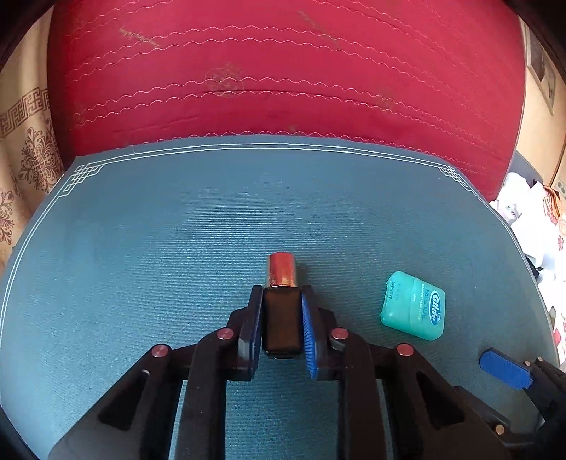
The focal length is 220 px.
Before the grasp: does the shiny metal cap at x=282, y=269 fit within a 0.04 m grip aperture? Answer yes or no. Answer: Yes
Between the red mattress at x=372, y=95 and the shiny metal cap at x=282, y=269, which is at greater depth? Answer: The red mattress
